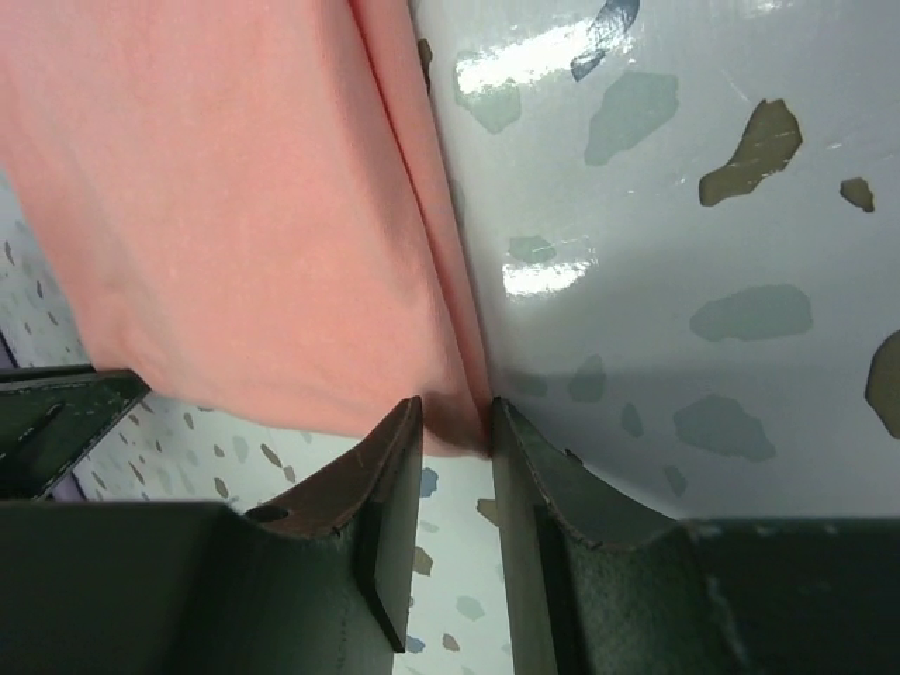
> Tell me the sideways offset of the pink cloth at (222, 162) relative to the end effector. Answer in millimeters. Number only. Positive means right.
-69
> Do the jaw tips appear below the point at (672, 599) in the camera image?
no
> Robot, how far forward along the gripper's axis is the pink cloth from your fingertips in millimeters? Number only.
63
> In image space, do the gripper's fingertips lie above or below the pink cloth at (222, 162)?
below
